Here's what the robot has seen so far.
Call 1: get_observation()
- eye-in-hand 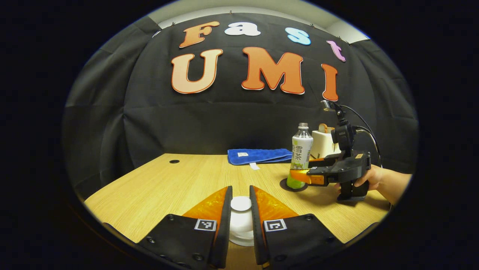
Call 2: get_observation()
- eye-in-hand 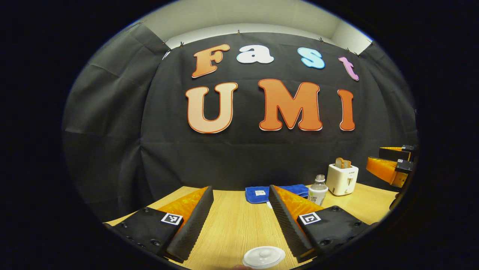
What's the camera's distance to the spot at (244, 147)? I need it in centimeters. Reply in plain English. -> 61.4 cm or so.
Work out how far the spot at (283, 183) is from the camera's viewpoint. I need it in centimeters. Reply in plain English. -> I'd say 59.1 cm.
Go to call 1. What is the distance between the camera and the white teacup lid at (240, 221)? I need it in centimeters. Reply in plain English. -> Roughly 8.2 cm.
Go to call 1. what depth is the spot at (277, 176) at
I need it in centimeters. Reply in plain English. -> I'd say 41.2 cm.
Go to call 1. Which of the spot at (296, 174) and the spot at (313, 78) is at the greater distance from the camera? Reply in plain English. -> The spot at (313, 78) is more distant.
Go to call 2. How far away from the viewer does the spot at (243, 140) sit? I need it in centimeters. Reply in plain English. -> Roughly 61.3 cm from the viewpoint.
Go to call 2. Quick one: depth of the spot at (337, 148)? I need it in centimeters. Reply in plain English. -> Around 50.8 cm.
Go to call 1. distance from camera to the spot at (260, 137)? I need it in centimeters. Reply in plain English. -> 64.0 cm, roughly.
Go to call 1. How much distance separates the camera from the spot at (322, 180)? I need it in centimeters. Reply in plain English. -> I'd estimate 19.9 cm.
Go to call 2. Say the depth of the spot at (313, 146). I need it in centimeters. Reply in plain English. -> Roughly 54.7 cm from the viewpoint.
